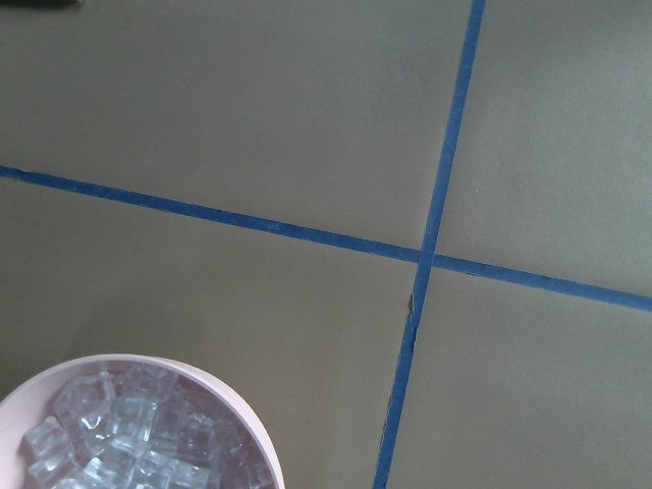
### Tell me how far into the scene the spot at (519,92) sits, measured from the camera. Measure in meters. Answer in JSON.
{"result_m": 0.36}

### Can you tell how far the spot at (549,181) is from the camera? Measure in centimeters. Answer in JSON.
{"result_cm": 36}

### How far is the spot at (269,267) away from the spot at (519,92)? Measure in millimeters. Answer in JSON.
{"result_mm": 236}

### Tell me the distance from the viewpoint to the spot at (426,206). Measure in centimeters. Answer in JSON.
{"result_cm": 36}

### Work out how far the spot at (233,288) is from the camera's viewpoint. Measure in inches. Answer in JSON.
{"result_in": 15}

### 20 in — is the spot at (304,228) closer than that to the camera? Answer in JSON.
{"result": true}

